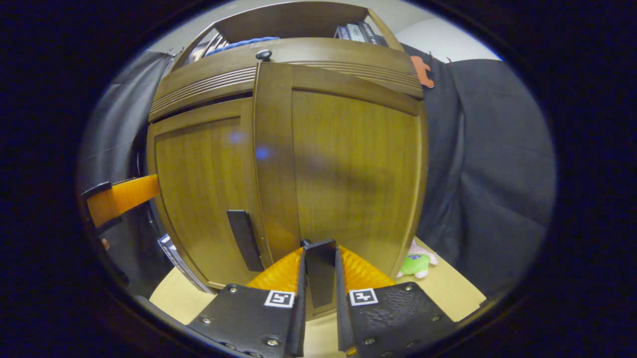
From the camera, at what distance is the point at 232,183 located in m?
0.201

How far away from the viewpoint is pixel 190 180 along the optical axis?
7.58 inches

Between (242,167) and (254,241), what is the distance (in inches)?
5.02

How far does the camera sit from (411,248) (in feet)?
1.614

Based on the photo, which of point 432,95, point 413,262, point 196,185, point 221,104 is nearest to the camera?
point 221,104

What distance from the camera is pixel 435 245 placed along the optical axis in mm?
808

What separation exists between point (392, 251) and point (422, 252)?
30.7 cm

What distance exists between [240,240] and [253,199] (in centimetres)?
8.0

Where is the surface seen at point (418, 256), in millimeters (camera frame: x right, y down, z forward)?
(344, 292, 421)

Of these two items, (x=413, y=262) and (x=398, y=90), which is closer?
(x=398, y=90)

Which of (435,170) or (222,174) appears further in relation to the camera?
(435,170)

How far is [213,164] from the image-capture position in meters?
0.191

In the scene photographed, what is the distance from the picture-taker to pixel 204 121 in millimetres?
171

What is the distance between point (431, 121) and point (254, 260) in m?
0.940

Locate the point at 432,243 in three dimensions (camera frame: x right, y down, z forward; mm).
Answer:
(770, 466, 808)

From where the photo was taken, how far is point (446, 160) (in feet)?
2.164

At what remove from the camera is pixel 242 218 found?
19.7cm
